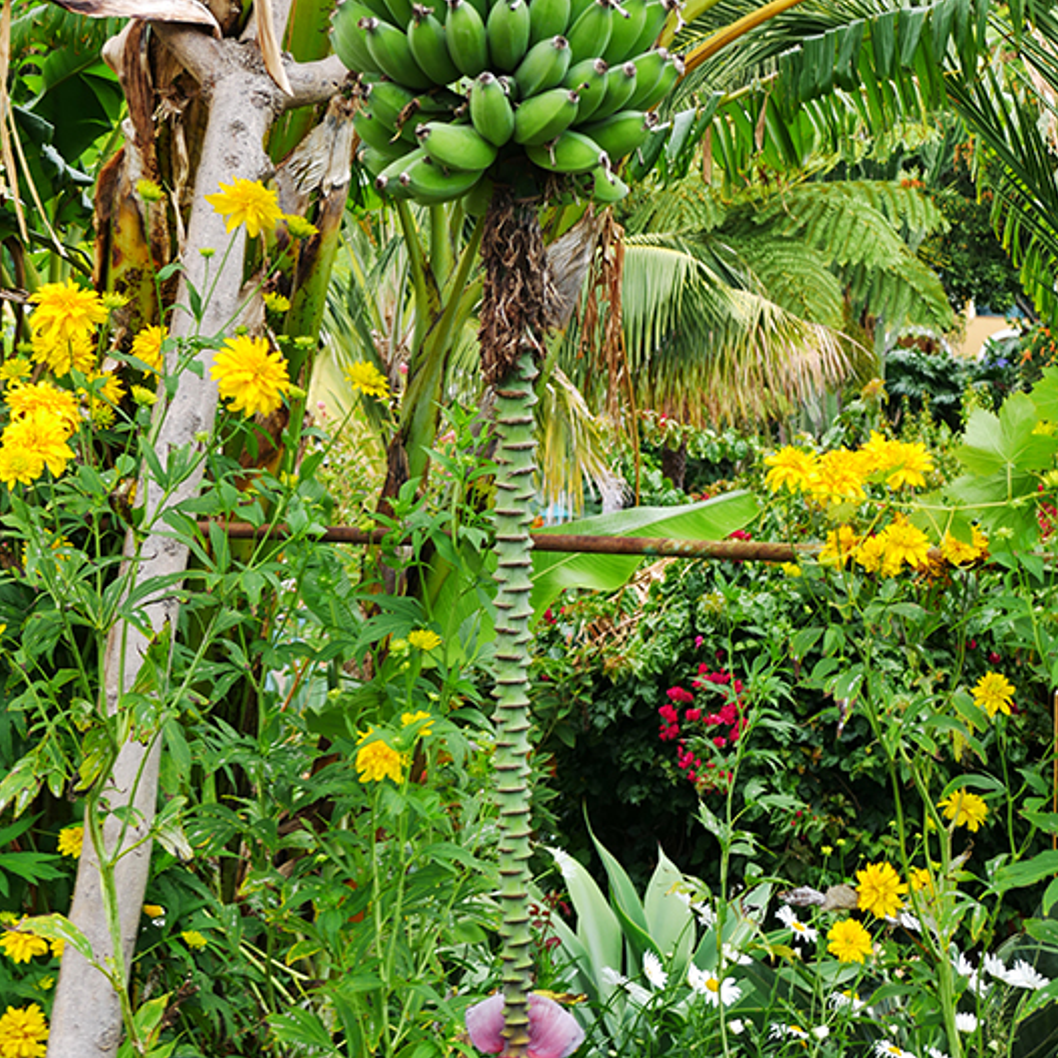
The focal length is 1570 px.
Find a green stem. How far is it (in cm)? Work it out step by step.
Pixel: (512, 689)
Opposite edges: (512, 1050), (524, 352)
Apparent size = sqrt((524 - 512)**2 + (1050 - 352)**2) = 698 px
Actual size ~ 64.8 cm
Distance = focal length * actual size / apparent size = 1570 * 64.8 / 698 = 145.8 cm
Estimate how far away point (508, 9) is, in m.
1.489
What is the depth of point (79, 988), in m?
2.094
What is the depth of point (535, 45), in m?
1.529
